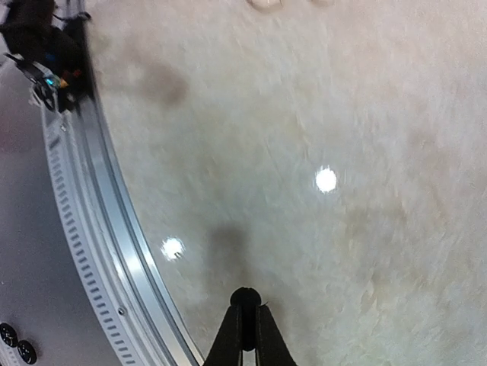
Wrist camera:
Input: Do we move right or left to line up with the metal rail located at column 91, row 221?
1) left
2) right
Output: 1) left
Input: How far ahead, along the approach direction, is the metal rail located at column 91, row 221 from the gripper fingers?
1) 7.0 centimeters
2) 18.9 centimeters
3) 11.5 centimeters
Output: 2) 18.9 centimeters
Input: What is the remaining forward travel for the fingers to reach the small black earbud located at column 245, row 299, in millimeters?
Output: 6 millimeters
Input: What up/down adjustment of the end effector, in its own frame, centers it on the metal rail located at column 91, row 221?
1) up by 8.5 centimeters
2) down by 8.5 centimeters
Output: 2) down by 8.5 centimeters
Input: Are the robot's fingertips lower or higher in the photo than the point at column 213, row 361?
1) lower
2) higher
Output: 2) higher
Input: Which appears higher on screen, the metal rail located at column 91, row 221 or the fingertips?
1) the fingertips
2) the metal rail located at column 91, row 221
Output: 2) the metal rail located at column 91, row 221
